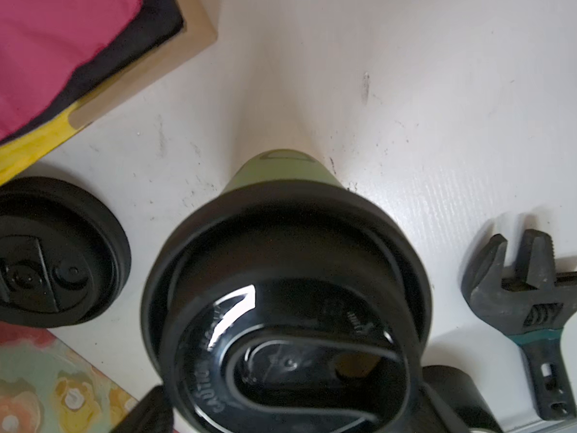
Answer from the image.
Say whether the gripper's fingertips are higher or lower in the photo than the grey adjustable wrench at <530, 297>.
Lower.
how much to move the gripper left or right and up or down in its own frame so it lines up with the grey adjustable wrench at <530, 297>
16.2 centimetres right / 5.5 centimetres down.
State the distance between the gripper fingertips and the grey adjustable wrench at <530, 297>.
20.3 centimetres.
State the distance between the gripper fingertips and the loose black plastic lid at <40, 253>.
16.1 centimetres.
